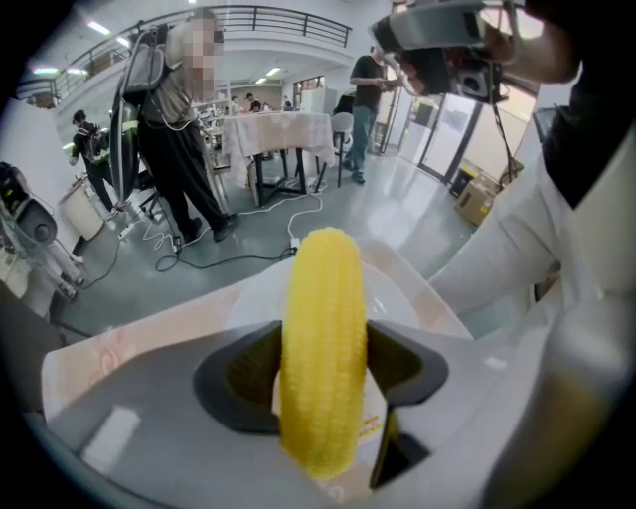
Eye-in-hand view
Using depth, how far is the point at <383, 186> from the point at <185, 262>? Report lengths in m. Number only. 2.27
How far into the scene is the point at <374, 178>, counting from the camera? Report lengths in m. Number only. 1.99
Compare the point at <309, 216> with the point at <185, 262>: which one is closer to the camera? point at <185, 262>
The point at <363, 182> — depth? Report lengths in m. Number only. 1.82
